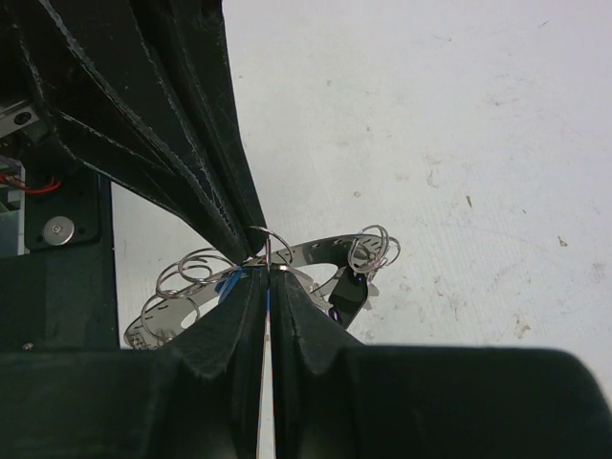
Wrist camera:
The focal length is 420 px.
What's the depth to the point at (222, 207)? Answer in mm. 131 millimetres
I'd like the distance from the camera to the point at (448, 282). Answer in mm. 388 millimetres
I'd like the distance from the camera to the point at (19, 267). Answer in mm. 363 millimetres
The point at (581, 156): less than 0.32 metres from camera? nope
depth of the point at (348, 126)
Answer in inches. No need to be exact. 17 inches
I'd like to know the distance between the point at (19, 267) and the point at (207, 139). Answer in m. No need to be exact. 0.34 metres
